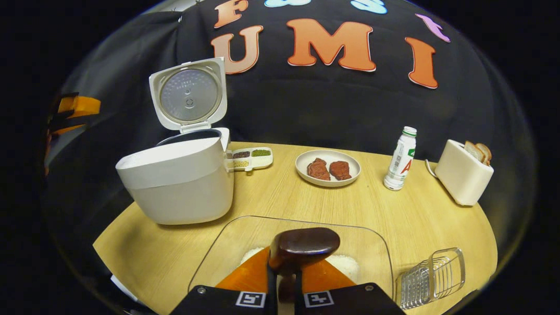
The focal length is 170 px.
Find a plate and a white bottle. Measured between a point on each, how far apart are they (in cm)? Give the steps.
Plate: at (331, 155), depth ≈ 57.5 cm
White bottle: at (403, 155), depth ≈ 34.7 cm
Gap in the image plane ≈ 13.8 cm
Depth gap = 57.5 − 34.7 = 22.8 cm
Straight-line distance = √(gap in the image plane² + depth gap²) = √(13.8² + 22.8²) = 26.7 cm
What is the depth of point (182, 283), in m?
0.18
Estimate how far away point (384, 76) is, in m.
0.46
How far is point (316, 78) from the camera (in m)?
0.56
